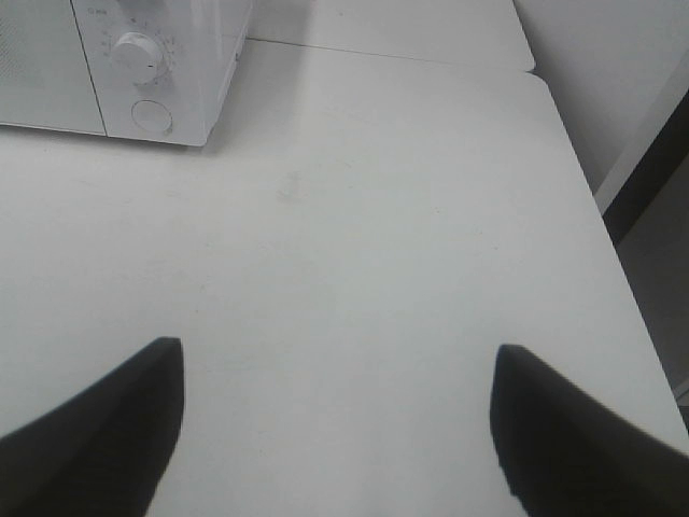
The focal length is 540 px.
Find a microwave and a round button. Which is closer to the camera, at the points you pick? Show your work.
Microwave: at (121, 69), depth ≈ 43.7 cm
Round button: at (152, 115), depth ≈ 48.5 cm
Comparison: 43.7 < 48.5
Closer: microwave
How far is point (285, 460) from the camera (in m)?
0.34
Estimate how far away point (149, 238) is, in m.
0.45
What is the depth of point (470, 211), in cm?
50.4
